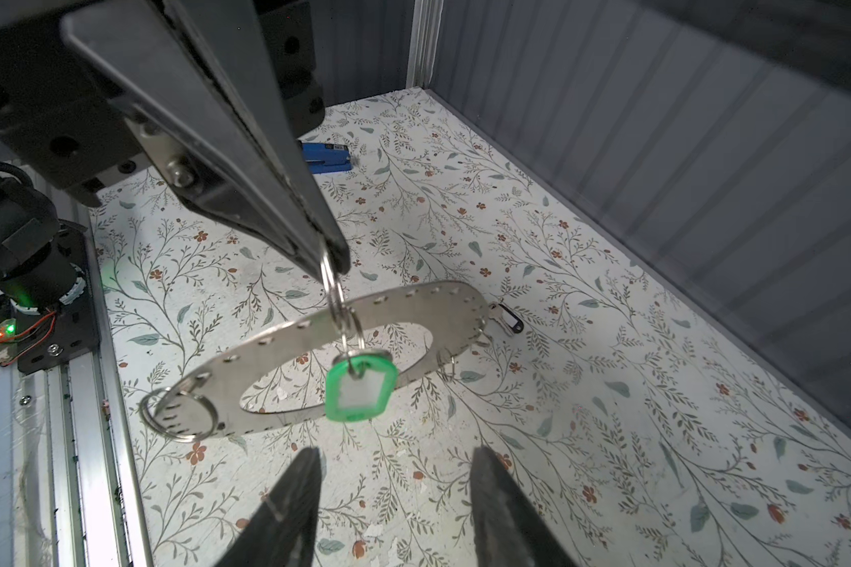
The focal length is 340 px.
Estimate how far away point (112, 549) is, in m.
0.294
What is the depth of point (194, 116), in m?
0.085
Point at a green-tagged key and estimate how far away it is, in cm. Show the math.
Pixel: (360, 391)
Opposite edges: (325, 386), (395, 386)
Span in pixels = 395 - 325 = 70 px
Physical span ~ 2.2 cm
Distance = focal length * physical span / span in pixels = 340 * 2.2 / 70 = 10.7 cm
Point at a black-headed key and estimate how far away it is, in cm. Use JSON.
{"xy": [508, 320], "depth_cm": 47.0}
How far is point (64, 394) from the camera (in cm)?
36.5
